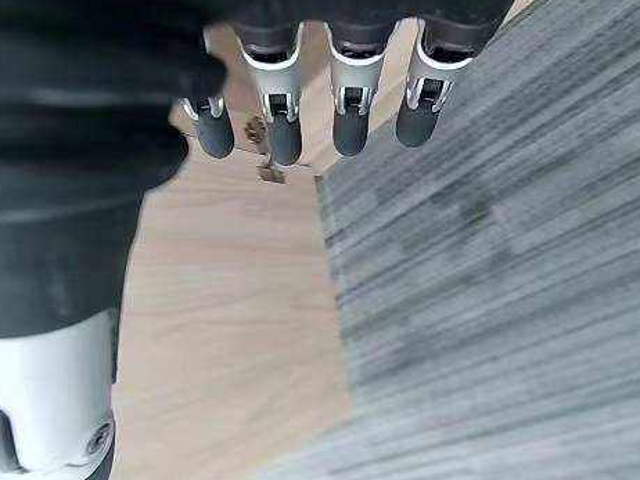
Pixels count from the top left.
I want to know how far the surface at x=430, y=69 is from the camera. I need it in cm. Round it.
It's roughly 14 cm from the lens.
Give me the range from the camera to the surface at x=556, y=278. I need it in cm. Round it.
The depth is 60 cm.
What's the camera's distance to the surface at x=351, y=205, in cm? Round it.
I'd say 74 cm.
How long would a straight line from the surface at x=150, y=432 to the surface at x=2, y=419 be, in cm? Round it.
About 39 cm, straight-line.
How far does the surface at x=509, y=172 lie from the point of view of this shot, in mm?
The depth is 622 mm.
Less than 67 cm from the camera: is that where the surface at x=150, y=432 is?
Yes.
